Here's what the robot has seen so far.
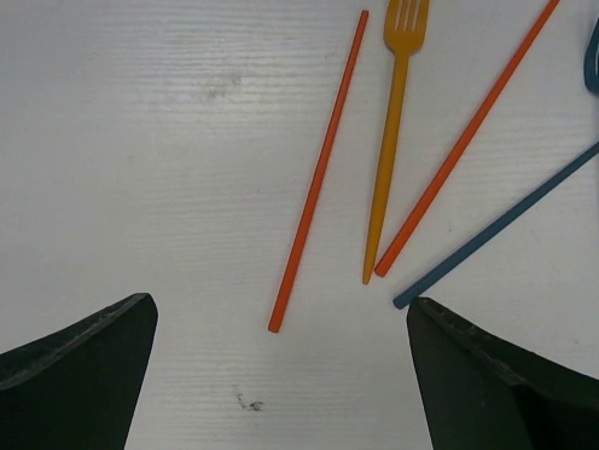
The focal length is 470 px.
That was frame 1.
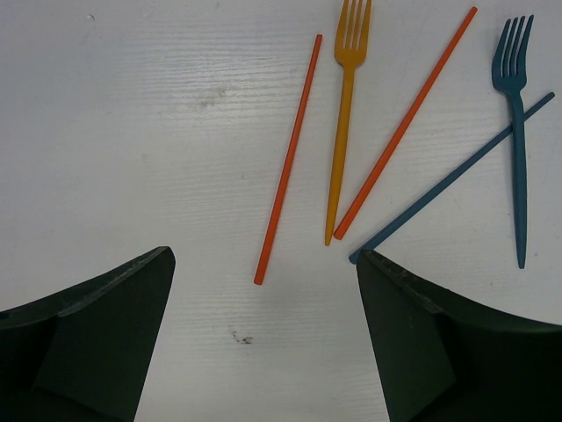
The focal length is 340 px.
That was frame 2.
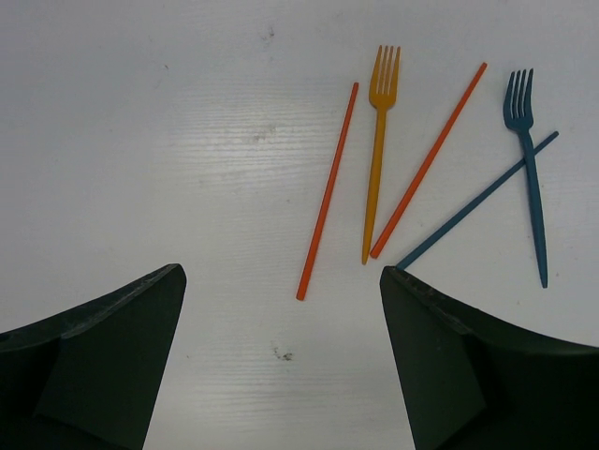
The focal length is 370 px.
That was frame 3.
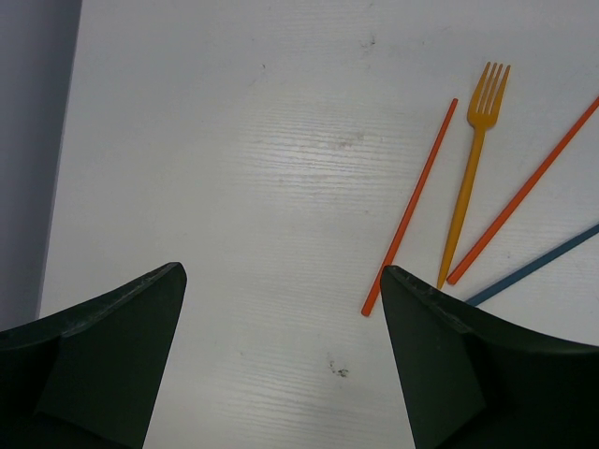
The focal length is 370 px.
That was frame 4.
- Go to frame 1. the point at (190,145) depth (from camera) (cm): 27.2
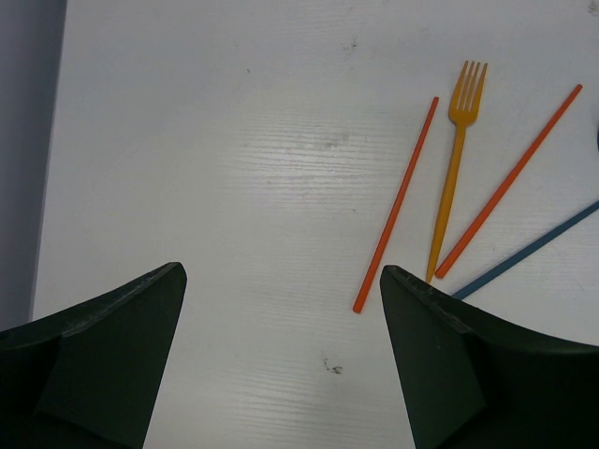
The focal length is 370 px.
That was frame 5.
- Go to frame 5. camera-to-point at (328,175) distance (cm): 30.8
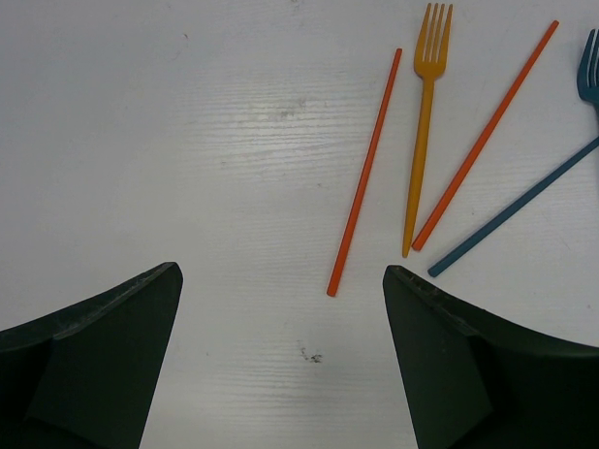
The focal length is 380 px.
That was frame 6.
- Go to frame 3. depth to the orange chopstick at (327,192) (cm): 30.6
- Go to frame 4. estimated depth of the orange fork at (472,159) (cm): 28.3
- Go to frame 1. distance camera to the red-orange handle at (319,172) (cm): 27.0
